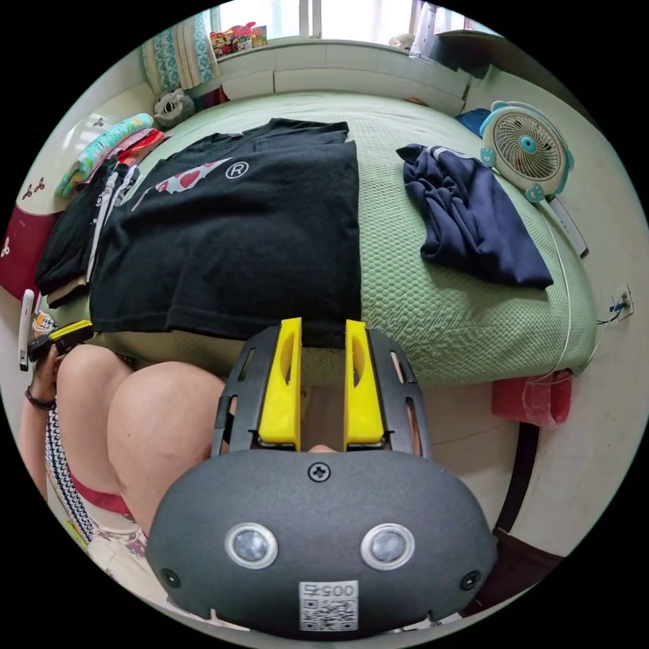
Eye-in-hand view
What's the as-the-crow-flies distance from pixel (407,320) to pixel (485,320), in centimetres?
about 11.1 cm
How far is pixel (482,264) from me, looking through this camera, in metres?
about 0.148 m
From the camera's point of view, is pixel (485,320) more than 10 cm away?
yes
